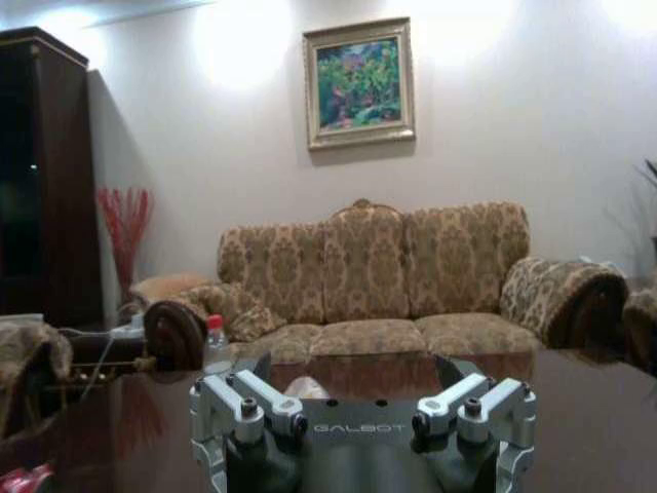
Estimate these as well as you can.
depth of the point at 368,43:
8 feet
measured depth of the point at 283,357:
5 feet
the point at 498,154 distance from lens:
8 feet
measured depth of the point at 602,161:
8 feet
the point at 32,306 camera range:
8 feet
